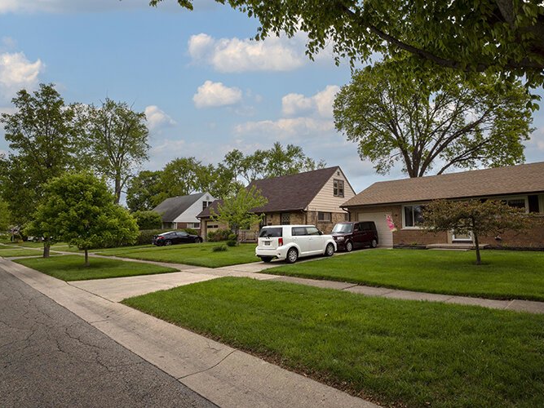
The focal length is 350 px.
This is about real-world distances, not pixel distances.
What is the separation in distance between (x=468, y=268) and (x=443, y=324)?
6.95 meters

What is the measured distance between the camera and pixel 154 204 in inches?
2721

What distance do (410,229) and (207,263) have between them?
12753 millimetres

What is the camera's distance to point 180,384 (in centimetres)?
396

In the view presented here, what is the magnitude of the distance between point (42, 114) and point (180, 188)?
144ft

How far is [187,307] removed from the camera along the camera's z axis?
24.0 feet

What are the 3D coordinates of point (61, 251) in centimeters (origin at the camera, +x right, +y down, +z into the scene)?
(-1939, 441, 3294)

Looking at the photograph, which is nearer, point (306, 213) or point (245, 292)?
point (245, 292)

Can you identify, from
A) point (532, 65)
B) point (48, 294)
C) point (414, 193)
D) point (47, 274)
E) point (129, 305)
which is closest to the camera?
point (532, 65)

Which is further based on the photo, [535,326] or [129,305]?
[129,305]

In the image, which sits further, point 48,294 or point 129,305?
point 48,294

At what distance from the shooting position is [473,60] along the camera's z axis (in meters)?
5.12

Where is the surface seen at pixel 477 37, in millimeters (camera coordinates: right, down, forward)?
(2689, -2180, 4574)

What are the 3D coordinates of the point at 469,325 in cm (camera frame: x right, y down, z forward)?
(291, 178, 515)

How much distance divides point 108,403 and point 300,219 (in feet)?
84.7

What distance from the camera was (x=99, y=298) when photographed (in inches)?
366

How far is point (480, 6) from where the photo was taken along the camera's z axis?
14.0 ft

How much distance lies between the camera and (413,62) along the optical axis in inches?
231

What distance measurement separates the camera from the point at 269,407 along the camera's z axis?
3362 millimetres

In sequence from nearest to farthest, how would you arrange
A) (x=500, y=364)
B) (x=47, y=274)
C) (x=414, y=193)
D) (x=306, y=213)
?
(x=500, y=364), (x=47, y=274), (x=414, y=193), (x=306, y=213)

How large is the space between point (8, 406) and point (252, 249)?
796 inches

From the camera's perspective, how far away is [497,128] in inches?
1208

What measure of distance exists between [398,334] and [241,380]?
234 cm
